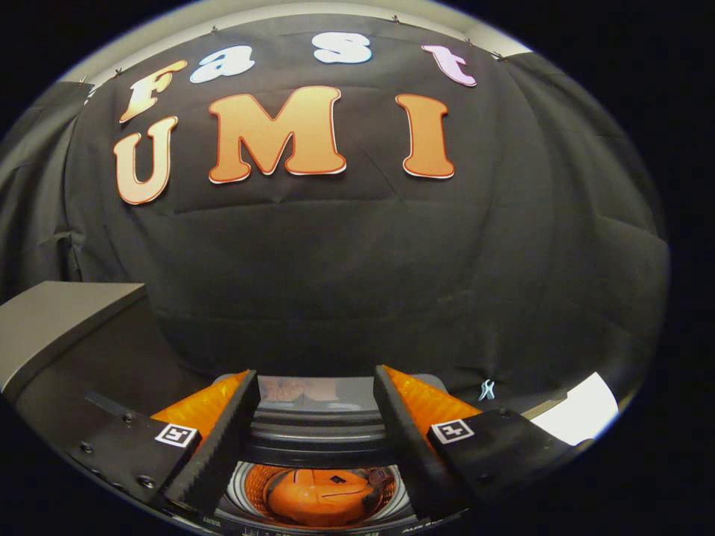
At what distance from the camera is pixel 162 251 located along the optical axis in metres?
0.580

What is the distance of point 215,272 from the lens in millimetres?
615

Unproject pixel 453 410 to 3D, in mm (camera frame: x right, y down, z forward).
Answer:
(48, 73, 88)

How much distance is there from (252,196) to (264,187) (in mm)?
42

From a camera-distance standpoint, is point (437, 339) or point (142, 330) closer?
point (142, 330)

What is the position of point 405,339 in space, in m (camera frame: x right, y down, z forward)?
(0.167, 0.270, 0.774)

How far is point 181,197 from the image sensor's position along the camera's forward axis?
529 millimetres

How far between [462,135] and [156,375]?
92.9cm

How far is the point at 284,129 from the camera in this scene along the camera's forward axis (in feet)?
1.662

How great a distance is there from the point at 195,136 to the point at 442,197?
719mm

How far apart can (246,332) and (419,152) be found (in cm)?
80.0

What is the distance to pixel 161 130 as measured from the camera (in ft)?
1.440

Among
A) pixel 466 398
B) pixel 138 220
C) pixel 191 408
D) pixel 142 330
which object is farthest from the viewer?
pixel 466 398

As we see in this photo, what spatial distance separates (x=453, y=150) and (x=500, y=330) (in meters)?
0.768

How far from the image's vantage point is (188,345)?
0.704m

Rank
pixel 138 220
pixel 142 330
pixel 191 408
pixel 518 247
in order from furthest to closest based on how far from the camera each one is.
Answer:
pixel 518 247
pixel 138 220
pixel 142 330
pixel 191 408

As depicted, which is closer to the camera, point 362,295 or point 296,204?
point 296,204

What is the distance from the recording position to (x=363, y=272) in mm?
666

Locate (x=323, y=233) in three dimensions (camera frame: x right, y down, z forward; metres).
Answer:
(-0.085, -0.102, 0.614)

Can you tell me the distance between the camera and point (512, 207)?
0.671 meters

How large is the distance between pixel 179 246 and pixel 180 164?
0.926ft

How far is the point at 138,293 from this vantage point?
194 millimetres
